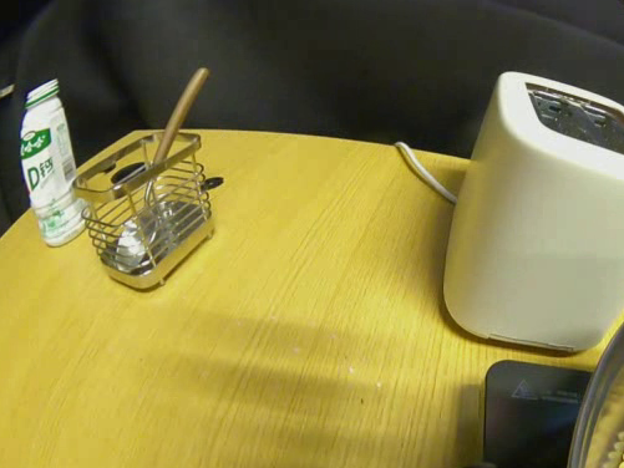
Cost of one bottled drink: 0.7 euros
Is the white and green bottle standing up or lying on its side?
The bottle is standing upright.
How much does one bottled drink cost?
0.7 euros
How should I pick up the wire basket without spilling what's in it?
Grip it firmly by its metal frame and keep it level so the utensils stay inside.
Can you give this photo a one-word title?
Tabletop
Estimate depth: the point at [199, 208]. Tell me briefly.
From the lens, the point at [199, 208] is about 34.7 cm away.
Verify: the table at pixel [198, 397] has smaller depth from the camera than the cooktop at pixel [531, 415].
no
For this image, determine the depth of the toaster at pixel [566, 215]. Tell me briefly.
The estimated depth of the toaster at pixel [566, 215] from the camera is 16.7 cm.
